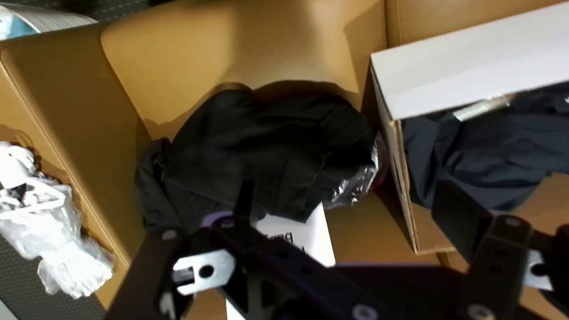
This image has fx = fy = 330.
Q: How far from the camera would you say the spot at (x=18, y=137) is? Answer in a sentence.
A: Looking through the camera, the spot at (x=18, y=137) is about 19.1 inches away.
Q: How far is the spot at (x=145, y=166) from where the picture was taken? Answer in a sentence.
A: Relative to the camera, the spot at (x=145, y=166) sits at a depth of 26.4 inches.
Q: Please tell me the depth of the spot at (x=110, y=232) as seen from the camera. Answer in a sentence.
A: The depth of the spot at (x=110, y=232) is 22.7 inches.
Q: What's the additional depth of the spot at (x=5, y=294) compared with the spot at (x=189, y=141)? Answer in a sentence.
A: Seen from the camera, the spot at (x=5, y=294) lies further off than the spot at (x=189, y=141) by about 36.9 inches.
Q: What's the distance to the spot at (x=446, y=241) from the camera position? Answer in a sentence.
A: Seen from the camera, the spot at (x=446, y=241) lies at a depth of 24.9 inches.
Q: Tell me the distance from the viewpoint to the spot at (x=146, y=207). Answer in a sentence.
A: The distance between the lens and the spot at (x=146, y=207) is 26.4 inches.
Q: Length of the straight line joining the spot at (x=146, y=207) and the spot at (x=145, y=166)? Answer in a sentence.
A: Taking depth into account, the spot at (x=146, y=207) and the spot at (x=145, y=166) are 3.3 inches apart.
